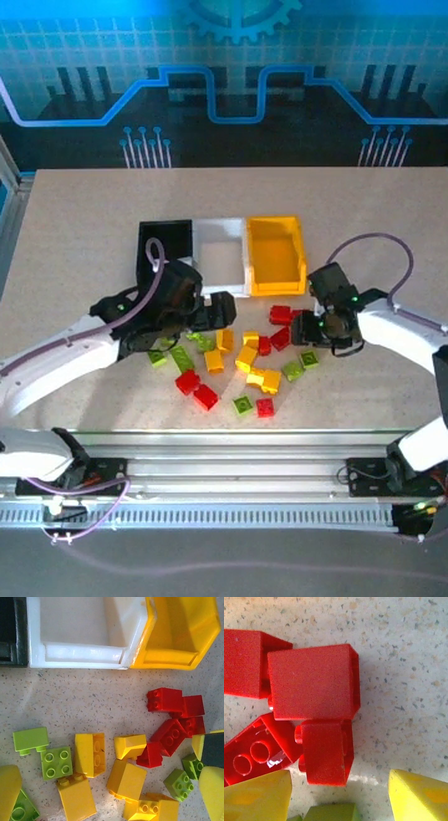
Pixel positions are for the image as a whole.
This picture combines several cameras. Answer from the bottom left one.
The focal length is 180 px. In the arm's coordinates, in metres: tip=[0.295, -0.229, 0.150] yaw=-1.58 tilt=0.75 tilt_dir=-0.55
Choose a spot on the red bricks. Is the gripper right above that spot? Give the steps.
Red bricks: pixel (174, 723)
Spot straight below the gripper: (63, 754)
Gap right in the picture ≈ 0.161 m
Gap up in the picture ≈ 0.039 m
Picture right, in the arm's axes = (cos(yaw), sin(yaw)) = (cos(-1.58), sin(-1.58)) = (-0.009, -1.000)
Picture up, in the arm's axes = (-sin(yaw), cos(yaw)) = (1.000, -0.009)
Move = gap right * picture right + gap up * picture up = 0.161 * (-0.009, -1.000) + 0.039 * (1.000, -0.009) = (0.038, -0.161) m
Goal = tip + move = (0.295, -0.229) + (0.038, -0.161) = (0.333, -0.390) m
Length of the move = sqrt(0.038^2 + (-0.161)^2) = 0.165 m
Lined up (within 0.02 m)? 0.165 >= 0.02, so no
